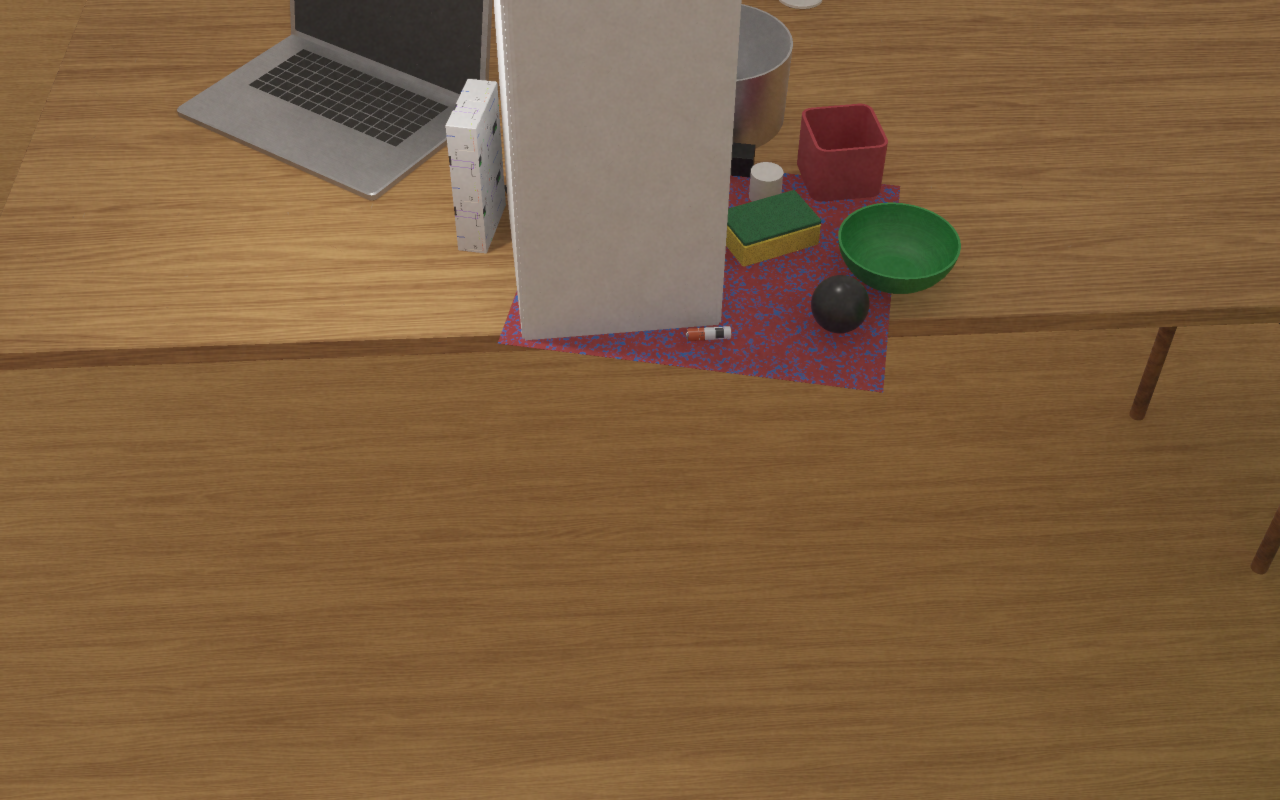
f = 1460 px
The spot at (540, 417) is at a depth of 270 cm.
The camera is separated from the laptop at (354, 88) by 201 cm.
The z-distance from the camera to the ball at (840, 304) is 164 cm.
